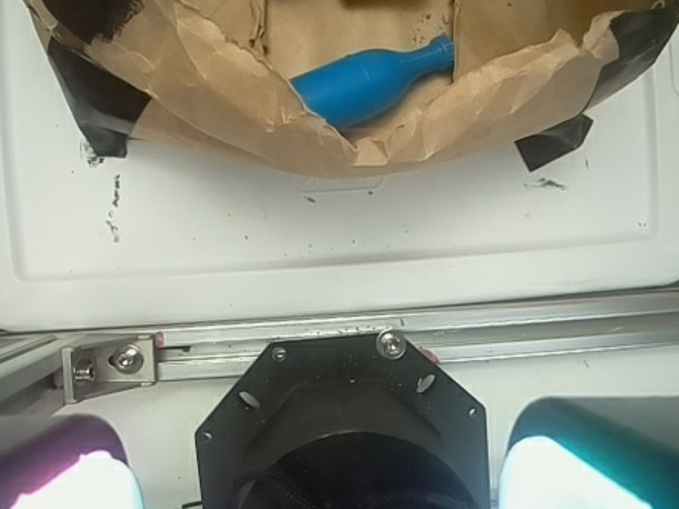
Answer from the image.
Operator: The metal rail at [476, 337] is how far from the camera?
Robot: 28.5 centimetres
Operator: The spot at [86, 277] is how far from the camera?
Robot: 27.2 centimetres
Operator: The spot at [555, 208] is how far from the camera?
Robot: 28.9 centimetres
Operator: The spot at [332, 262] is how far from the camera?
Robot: 28.1 centimetres
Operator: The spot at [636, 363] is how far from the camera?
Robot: 29.1 centimetres
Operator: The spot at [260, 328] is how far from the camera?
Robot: 27.7 centimetres
